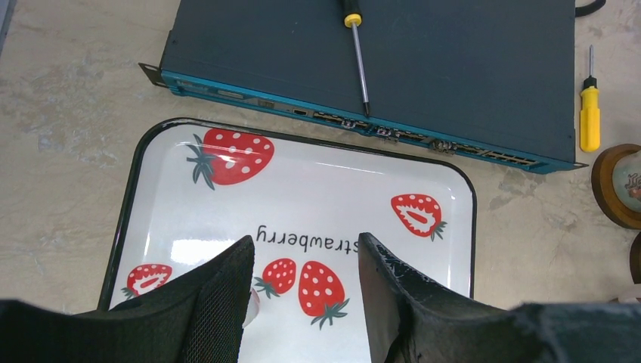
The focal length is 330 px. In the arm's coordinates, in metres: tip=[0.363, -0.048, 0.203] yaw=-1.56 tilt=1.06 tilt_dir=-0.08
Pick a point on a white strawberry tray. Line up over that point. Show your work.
White strawberry tray: pixel (230, 183)
Where the gripper would land: (286, 249)
Error right in the picture ≈ -0.058 m
Error up in the picture ≈ 0.064 m
Picture right, in the arm's axes = (cos(yaw), sin(yaw)) = (cos(-1.56), sin(-1.56)) = (0.011, -1.000)
Picture up, in the arm's axes = (-sin(yaw), cos(yaw)) = (1.000, 0.011)
Move = error right * picture right + error up * picture up = -0.058 * (0.011, -1.000) + 0.064 * (1.000, 0.011) = (0.063, 0.059) m
Target = tip + move = (0.363, -0.048) + (0.063, 0.059) = (0.426, 0.011) m
Length of the move = sqrt(0.063^2 + 0.059^2) = 0.086 m
Lined up already (within 0.02 m)? 0.086 >= 0.02, so no
